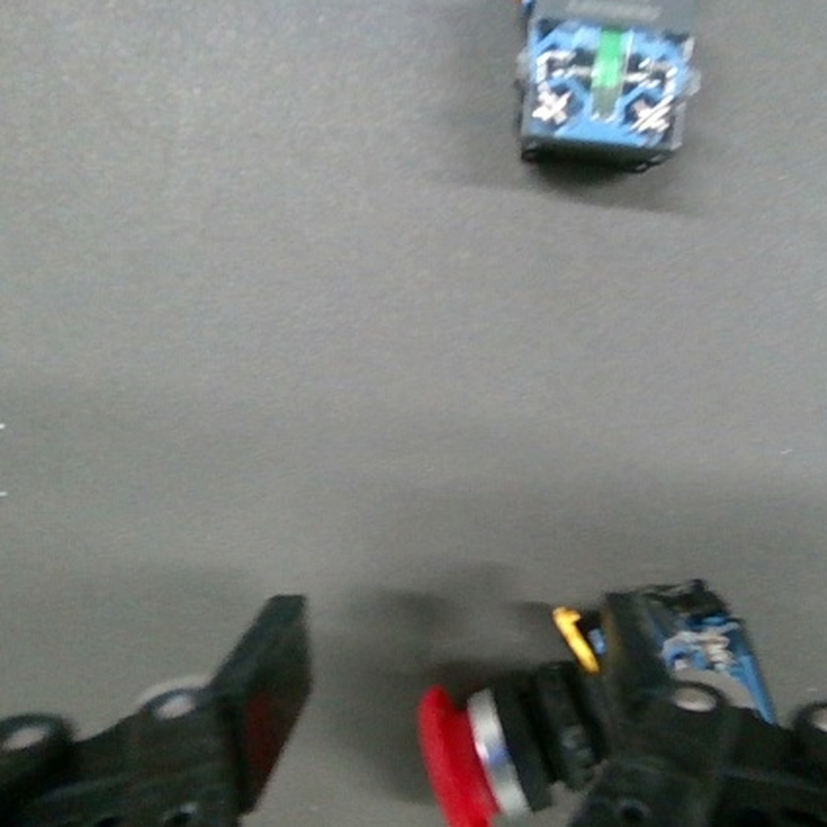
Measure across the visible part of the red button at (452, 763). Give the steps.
Physical size ≈ 1.1 cm
Endpoints: (429, 771), (477, 755)
Size in the image = √((477 - 429)² + (771 - 755)²) = 51 px
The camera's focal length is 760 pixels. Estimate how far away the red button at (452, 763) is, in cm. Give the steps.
Distance from the camera = focal length · physical size / size in the image = 760 · 1.1 / 51 = 16.4 cm
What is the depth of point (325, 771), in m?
0.198
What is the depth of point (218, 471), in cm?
18.9
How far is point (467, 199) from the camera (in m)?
0.183
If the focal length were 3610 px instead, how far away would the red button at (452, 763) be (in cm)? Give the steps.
Distance from the camera = focal length · physical size / size in the image = 3610 · 1.1 / 51 = 77.9 cm
